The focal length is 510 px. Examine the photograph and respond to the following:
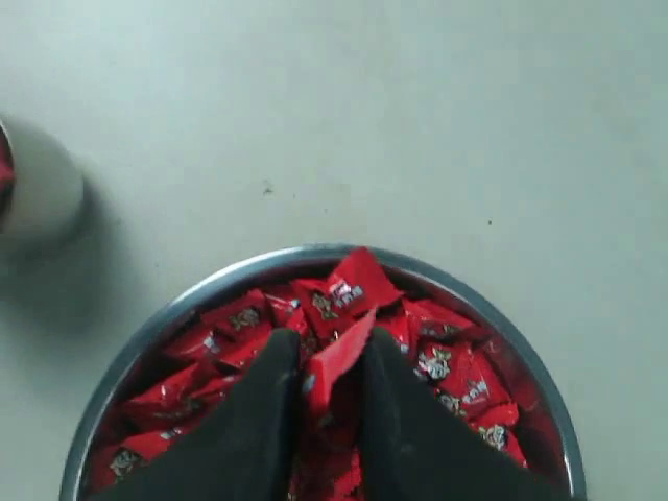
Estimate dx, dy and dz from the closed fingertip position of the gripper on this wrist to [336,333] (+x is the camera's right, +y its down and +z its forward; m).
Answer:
(0.002, 0.016, 0.115)

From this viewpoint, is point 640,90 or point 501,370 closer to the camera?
point 501,370

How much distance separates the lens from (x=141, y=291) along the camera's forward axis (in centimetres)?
26.4

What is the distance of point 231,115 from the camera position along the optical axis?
276mm

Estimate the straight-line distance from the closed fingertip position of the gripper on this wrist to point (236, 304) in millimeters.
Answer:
123

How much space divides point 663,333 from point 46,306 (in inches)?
12.89

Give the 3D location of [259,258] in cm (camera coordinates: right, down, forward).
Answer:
(-3.4, 1.4, 23.6)

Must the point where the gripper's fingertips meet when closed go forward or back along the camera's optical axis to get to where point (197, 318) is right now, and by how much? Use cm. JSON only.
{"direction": "forward", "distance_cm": 11.5}

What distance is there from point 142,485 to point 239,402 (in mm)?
24

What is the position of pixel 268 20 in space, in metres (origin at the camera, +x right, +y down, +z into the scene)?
(-0.035, -0.114, 0.283)

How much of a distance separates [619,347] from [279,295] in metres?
0.189

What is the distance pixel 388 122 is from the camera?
0.933ft

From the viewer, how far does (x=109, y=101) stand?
10.66 inches

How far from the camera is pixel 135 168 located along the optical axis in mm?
269

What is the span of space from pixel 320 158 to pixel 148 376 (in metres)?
0.138

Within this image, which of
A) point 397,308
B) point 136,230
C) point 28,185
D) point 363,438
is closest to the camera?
point 363,438

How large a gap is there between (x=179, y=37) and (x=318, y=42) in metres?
0.075

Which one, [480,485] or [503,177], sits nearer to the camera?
[480,485]

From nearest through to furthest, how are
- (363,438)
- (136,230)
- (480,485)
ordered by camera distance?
(480,485) → (363,438) → (136,230)

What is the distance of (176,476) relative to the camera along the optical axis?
6.3 cm

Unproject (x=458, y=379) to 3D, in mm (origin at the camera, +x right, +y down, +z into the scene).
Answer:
(63, 75, 256)

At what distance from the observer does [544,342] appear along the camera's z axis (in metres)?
0.281

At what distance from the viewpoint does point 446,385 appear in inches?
10.04

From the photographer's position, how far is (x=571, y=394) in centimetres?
28.0

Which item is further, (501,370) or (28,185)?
(501,370)

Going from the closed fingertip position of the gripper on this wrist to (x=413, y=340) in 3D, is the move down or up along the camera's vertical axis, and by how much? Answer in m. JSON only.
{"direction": "down", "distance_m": 0.022}

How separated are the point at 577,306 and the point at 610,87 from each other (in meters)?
0.127
